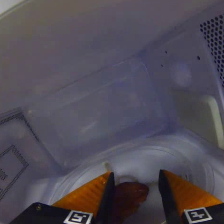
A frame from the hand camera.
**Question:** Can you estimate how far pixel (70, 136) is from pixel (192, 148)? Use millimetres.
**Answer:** 237 mm

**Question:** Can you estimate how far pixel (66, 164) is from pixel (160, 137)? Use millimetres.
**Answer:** 197 mm

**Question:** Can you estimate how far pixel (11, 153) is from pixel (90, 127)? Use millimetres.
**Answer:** 170 mm

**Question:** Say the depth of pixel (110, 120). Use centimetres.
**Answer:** 31.3 cm

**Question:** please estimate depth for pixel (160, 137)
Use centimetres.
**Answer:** 26.1 cm

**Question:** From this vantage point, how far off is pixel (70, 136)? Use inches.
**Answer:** 12.5 in

